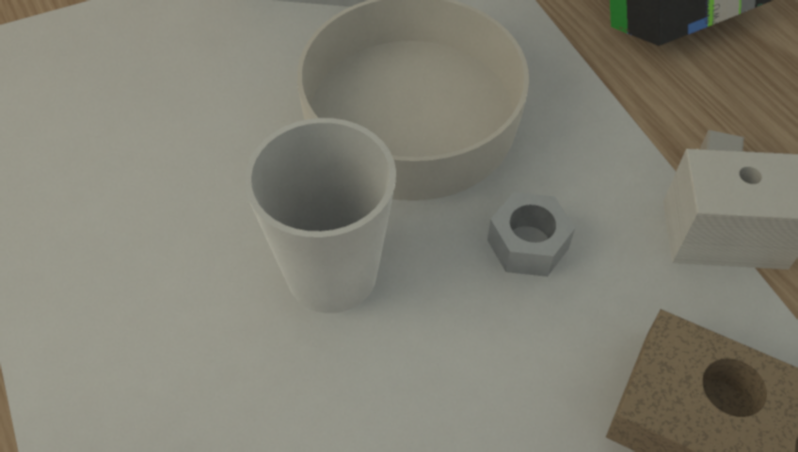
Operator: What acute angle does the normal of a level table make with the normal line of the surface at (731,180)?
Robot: 0 deg
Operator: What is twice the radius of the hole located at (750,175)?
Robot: 1 cm
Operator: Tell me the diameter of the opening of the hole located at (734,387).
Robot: 3 cm
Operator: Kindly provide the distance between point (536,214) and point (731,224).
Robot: 10 cm
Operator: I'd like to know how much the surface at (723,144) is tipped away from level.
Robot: 0 deg
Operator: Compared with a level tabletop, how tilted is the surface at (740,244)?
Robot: 90 deg
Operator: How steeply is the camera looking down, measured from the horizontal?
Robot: 55 deg
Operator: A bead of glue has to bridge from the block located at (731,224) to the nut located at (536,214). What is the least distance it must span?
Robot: 5 cm
